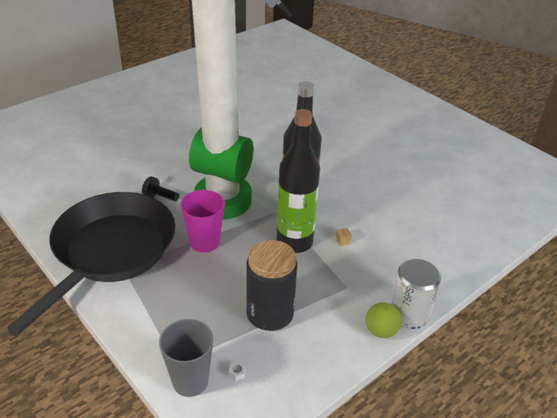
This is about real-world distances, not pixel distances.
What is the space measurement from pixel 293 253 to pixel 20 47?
1.859 metres

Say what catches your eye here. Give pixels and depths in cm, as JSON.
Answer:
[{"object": "can", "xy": [416, 292], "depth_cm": 104.5}, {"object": "bolt", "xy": [155, 189], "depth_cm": 134.2}, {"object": "bottle", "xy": [298, 188], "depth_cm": 114.1}, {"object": "cup", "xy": [206, 227], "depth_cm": 118.5}]

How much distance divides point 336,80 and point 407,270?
875mm

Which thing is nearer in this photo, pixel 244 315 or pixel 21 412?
pixel 244 315

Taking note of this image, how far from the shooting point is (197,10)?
3.433 feet

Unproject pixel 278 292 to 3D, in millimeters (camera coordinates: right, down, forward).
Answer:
(-1, 137, 1027)

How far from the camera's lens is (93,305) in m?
1.128

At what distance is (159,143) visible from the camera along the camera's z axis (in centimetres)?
152.7

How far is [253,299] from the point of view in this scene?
1054mm

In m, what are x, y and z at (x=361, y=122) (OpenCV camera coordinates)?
(0.218, -0.225, 1.629)

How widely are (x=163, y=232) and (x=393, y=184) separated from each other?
53.4cm

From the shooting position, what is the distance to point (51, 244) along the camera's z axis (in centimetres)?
118.0

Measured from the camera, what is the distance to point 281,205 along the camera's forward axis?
3.897 ft

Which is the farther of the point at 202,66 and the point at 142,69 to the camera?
the point at 142,69

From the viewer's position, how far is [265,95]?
5.640 feet

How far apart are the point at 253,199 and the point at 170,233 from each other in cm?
22.5

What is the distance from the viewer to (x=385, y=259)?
1243 mm

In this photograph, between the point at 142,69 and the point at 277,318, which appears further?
the point at 142,69
